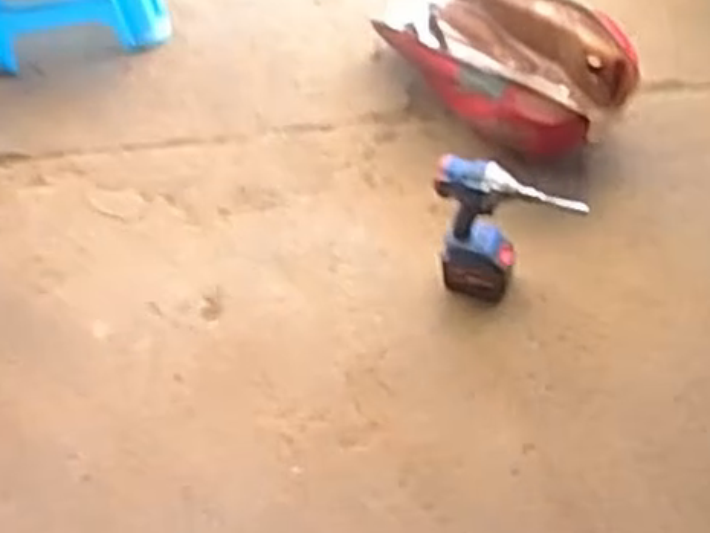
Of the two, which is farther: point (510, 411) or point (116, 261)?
point (116, 261)

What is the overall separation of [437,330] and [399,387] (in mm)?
120

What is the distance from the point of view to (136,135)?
2.10 metres

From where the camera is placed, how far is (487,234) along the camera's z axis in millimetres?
1742

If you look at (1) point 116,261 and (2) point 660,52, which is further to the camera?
(2) point 660,52

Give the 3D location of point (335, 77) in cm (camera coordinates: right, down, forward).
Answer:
(-4.0, -39.4, 222.6)

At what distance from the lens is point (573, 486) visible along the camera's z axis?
162.0cm

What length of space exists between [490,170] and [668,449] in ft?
1.73

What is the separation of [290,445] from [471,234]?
0.45 meters

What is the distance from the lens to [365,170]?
2.01 metres

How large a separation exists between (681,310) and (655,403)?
17.7 centimetres

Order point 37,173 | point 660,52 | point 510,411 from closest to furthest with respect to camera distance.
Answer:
point 510,411
point 37,173
point 660,52

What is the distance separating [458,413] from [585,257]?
1.261 feet

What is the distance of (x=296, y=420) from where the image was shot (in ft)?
5.58

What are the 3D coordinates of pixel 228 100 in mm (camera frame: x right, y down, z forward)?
(-246, -325, 2102)

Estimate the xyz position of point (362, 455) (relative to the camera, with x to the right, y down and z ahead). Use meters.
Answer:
(0.012, 0.297, 1.662)

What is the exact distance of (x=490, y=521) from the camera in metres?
1.57

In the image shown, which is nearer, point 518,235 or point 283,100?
point 518,235

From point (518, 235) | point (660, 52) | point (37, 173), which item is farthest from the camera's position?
point (660, 52)

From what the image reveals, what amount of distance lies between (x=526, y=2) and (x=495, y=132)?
11.10 inches

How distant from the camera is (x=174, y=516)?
164.5 cm

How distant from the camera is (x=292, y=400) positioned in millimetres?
1718

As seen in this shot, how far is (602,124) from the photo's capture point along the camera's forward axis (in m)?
1.98
